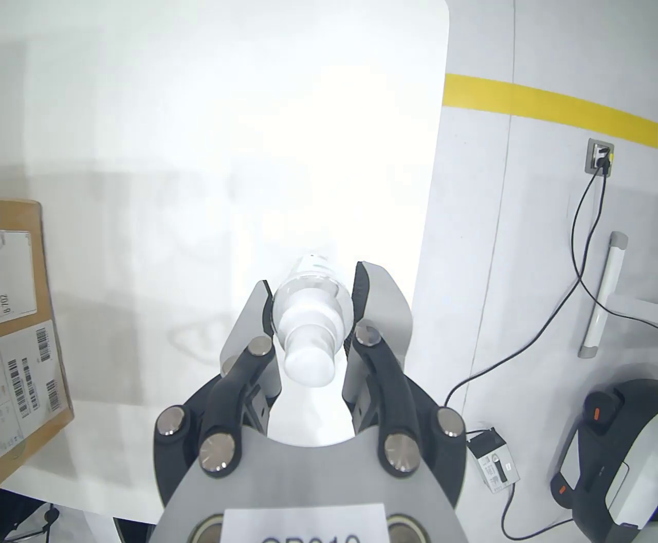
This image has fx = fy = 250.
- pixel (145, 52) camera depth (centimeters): 18
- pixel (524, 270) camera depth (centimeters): 79
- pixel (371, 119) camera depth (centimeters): 20
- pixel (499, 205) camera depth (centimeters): 76
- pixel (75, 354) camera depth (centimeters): 23
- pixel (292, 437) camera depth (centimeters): 26
